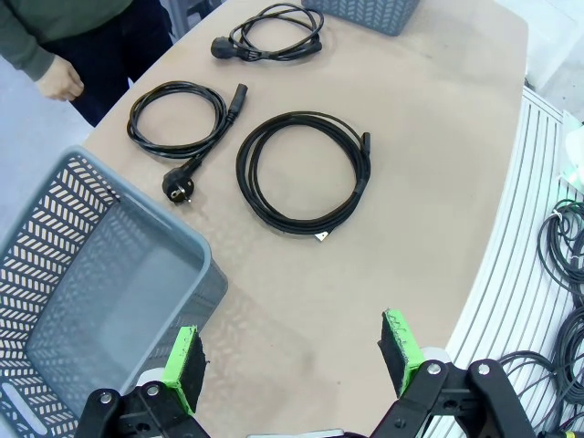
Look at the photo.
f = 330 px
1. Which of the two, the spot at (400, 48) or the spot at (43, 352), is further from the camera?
The spot at (400, 48).
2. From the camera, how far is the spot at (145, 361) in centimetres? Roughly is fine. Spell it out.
Twenty-three centimetres.
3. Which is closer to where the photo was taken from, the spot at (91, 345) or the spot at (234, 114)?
The spot at (91, 345).
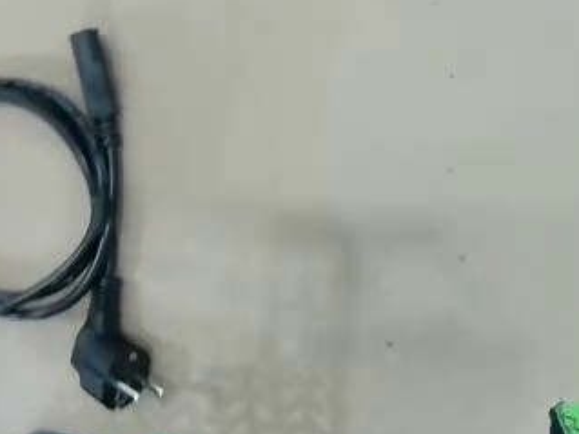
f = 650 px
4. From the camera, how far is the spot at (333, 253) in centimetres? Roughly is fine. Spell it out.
Thirty-three centimetres.
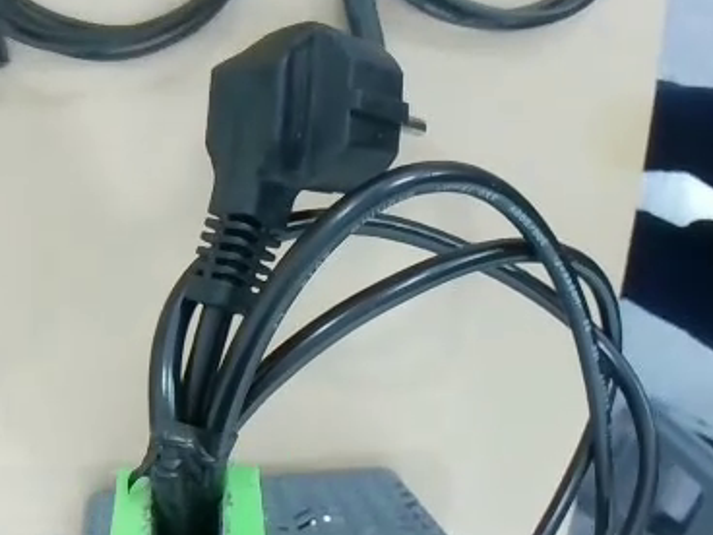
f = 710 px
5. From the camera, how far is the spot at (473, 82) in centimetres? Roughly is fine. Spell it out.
Thirty-six centimetres.
